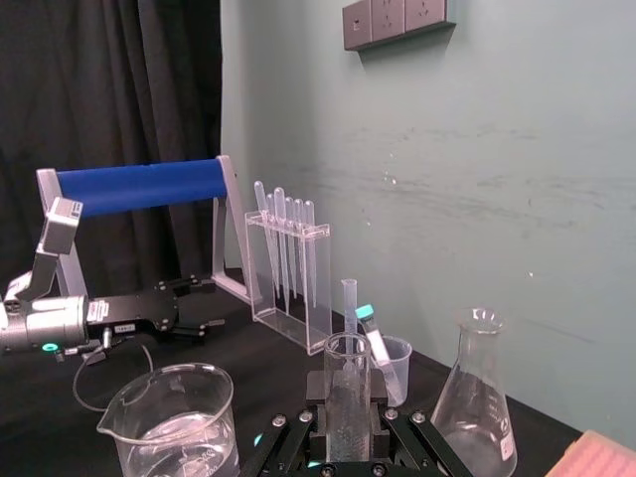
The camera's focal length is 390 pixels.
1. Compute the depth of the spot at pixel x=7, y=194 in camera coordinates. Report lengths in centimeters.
105.5
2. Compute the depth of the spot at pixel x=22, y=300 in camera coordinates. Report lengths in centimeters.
39.6
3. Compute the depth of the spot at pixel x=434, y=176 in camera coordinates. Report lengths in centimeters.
79.6
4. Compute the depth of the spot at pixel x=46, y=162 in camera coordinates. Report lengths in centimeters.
108.5
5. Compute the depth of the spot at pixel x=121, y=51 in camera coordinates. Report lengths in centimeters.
98.6
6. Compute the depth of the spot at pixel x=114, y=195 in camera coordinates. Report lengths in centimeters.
59.8
